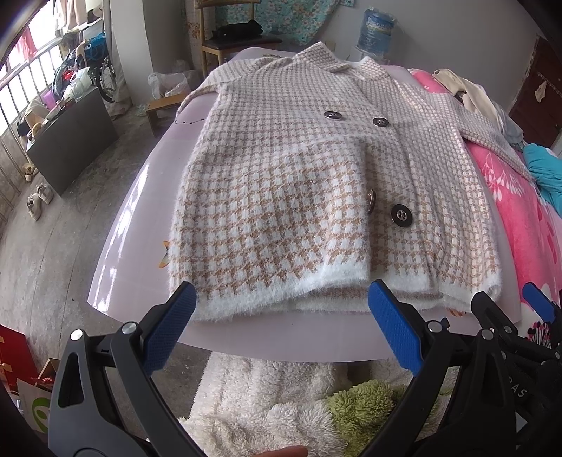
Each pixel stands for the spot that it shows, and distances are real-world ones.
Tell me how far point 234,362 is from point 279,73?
48.4cm

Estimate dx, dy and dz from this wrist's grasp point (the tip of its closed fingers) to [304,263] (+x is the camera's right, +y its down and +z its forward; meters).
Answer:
(0.018, -0.004, 0.045)

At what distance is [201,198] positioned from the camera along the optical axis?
19.6 cm

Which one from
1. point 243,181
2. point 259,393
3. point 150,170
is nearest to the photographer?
point 259,393

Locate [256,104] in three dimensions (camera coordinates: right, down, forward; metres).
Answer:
(-0.038, -0.181, 0.287)

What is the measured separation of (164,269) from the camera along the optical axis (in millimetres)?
181

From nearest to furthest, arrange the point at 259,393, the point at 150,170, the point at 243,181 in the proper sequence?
1. the point at 259,393
2. the point at 243,181
3. the point at 150,170

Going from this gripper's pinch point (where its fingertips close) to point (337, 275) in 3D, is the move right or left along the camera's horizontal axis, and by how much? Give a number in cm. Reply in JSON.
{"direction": "right", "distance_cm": 4.3}

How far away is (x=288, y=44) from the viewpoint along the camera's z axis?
1.271 meters

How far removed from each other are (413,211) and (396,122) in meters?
0.200

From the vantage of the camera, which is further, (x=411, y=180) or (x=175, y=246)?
(x=411, y=180)

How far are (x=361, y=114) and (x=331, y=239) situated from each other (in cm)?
24.0

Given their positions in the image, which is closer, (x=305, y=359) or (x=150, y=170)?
(x=305, y=359)

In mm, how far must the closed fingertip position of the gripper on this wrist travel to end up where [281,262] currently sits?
45

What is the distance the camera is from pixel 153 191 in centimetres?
22.3

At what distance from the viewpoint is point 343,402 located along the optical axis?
5.54 inches

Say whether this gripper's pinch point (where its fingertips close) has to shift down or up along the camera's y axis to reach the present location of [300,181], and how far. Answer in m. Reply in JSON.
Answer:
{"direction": "up", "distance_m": 0.075}

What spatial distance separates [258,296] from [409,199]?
7.42 inches

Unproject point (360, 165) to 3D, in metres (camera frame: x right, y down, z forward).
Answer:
(0.078, -0.060, 0.201)

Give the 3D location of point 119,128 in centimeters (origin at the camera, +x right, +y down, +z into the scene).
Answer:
(-110.9, -65.7, 104.8)

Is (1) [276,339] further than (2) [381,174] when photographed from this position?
No

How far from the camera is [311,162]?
210mm

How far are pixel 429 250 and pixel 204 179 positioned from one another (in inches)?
9.61

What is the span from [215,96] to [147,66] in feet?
4.311

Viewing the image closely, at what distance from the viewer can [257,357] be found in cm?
15.5

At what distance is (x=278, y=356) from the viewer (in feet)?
0.510

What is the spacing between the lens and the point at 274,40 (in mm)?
898
